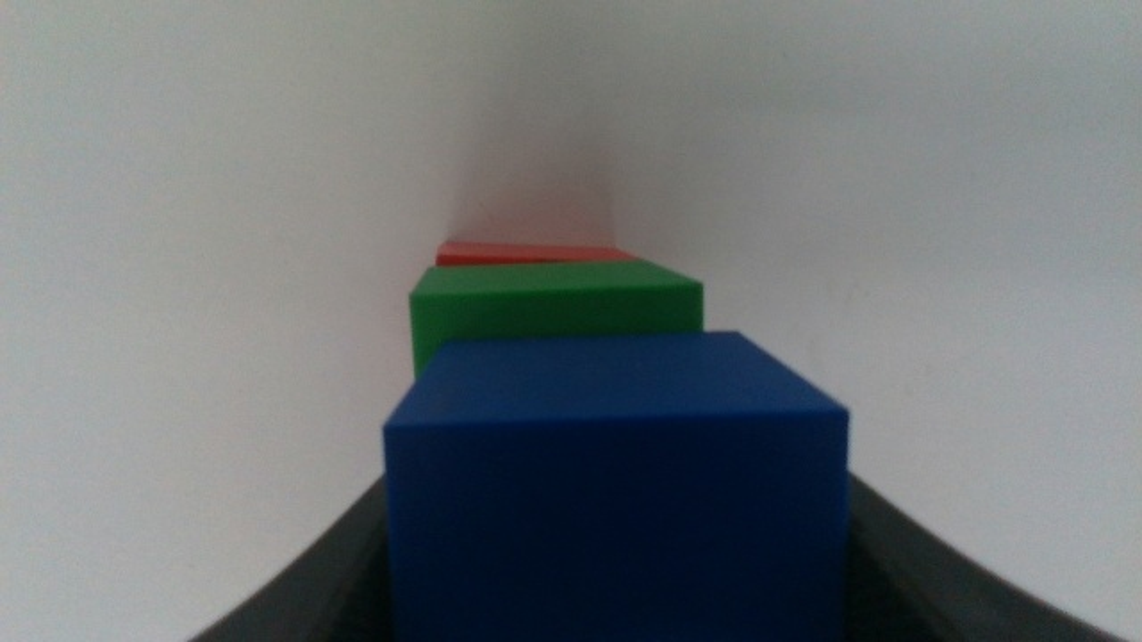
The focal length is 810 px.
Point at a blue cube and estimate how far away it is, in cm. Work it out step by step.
Pixel: (616, 482)
Opposite edges: (386, 486), (848, 486)
Apparent size = 848 − 386 = 462 px
Physical size ≈ 5.3 cm
Distance from the camera = focal length × physical size / apparent size = 810 × 5.3 / 462 = 9.3 cm
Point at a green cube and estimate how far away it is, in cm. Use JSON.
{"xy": [550, 305], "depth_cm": 14.7}
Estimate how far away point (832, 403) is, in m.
0.098
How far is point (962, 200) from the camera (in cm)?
24.4
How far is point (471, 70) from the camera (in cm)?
22.1
